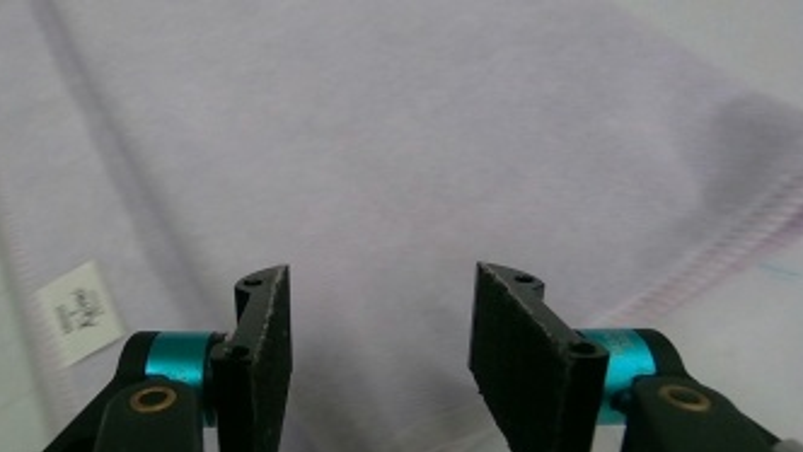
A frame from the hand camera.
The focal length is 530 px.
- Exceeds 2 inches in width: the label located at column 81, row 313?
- nope
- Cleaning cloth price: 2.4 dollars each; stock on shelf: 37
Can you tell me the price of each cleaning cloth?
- Each cleaning cloth costs 2.4 dollars.
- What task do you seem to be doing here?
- I seem to be handling a piece of cloth, perhaps to grasp or fold it.
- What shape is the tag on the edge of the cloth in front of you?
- The tag is roughly rectangular.
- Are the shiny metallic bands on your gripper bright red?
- No, the shiny bands on my gripper are teal, not red.
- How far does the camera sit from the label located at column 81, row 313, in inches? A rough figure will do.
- About 6 inches from the camera.
